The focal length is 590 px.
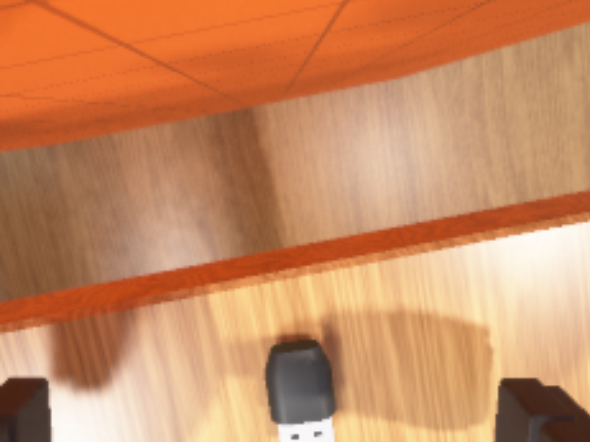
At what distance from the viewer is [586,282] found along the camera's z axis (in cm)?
15.6

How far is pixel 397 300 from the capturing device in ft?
0.51

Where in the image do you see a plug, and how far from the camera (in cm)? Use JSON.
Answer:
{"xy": [300, 394], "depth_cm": 14.8}

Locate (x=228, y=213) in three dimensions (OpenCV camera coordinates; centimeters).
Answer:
(-10.7, -1.2, 94.8)

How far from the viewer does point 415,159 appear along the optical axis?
3.104 feet

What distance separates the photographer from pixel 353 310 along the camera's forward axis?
15.5 centimetres

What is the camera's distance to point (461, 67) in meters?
0.92

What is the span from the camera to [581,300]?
0.16 meters

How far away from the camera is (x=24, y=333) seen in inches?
5.98

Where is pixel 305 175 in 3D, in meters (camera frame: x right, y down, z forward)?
(0.016, -0.073, 0.943)

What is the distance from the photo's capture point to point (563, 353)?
15.9 centimetres

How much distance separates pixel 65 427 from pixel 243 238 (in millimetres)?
800
